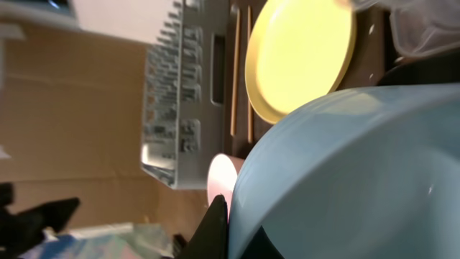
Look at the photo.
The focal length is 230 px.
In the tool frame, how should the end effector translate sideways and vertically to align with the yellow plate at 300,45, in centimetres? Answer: Move 9.0 cm right and 4.4 cm up.
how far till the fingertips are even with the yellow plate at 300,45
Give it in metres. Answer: The yellow plate at 300,45: 0.239 m.
